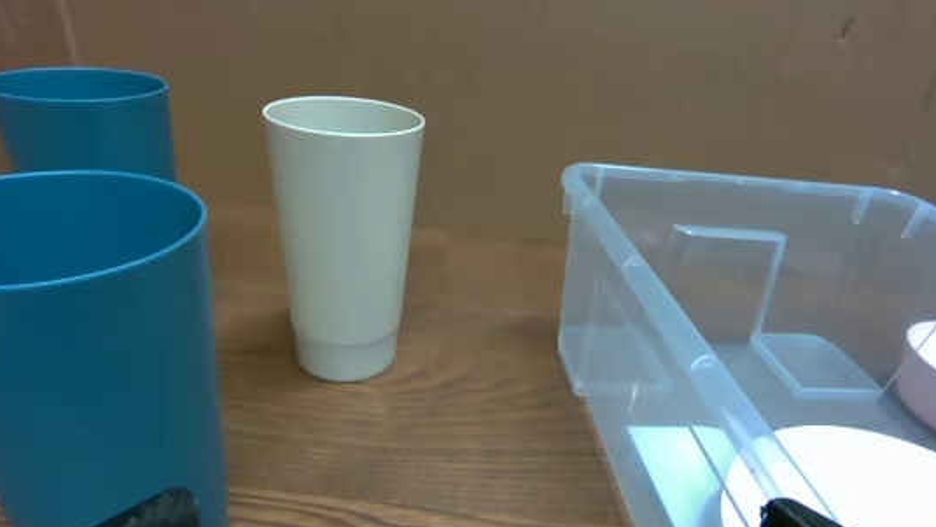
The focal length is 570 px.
If the right side of the image is trimmed away right up to the gripper, is the blue cup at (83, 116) removed?
A: no
B: yes
A
Is the horizontal gap from the blue cup to the left edge bigger than half the image width?
A: yes
B: no
B
